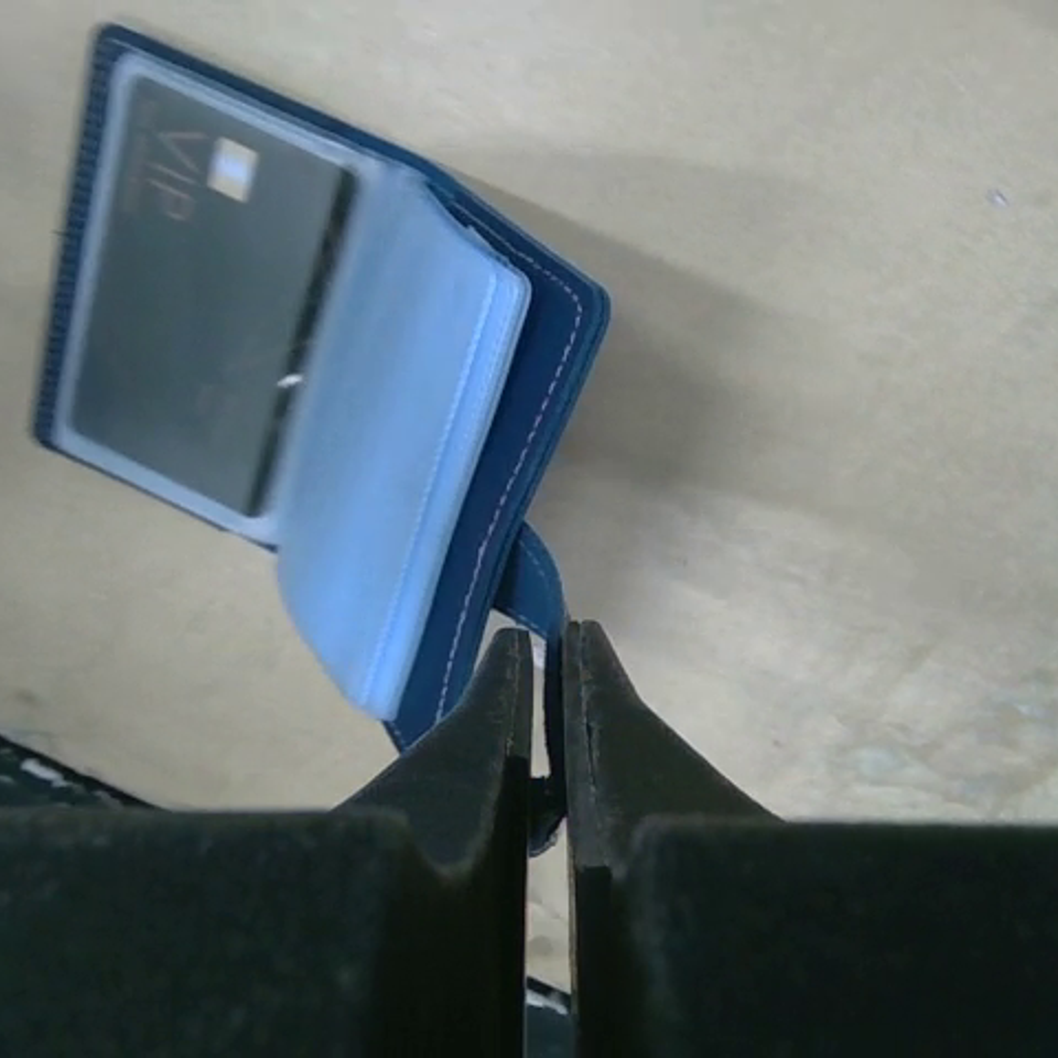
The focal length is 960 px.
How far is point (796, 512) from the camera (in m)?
0.206
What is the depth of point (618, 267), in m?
0.200
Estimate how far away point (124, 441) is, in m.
0.242
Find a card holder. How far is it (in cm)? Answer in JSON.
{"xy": [455, 320], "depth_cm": 16.0}
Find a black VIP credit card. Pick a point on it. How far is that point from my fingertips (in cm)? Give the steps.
Where the fingertips would meet: at (549, 643), depth ≈ 15.0 cm
Black VIP credit card: at (221, 221), depth ≈ 21.6 cm
Forward = object depth - fingertip depth = 21.6 - 15.0 = 6.6 cm
Right of the fingertips ≈ -7.5 cm
Down from the fingertips ≈ -8.8 cm
Straight-line distance = √(forward² + right² + down²) = √(6.6² + (-7.5)² + (-8.8)²) = 13.3 cm
